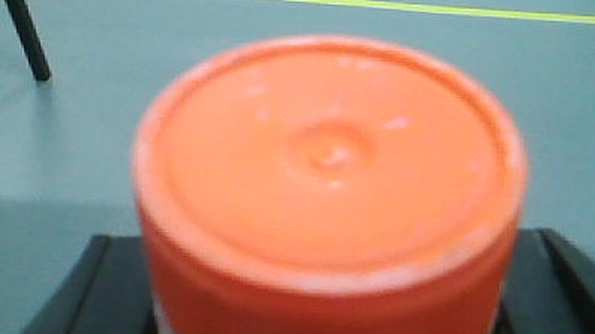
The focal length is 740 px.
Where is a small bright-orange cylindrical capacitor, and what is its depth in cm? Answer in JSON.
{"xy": [328, 181], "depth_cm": 8.2}
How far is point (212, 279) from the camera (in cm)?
7.3
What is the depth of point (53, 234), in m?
1.591
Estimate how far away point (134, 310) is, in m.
0.091
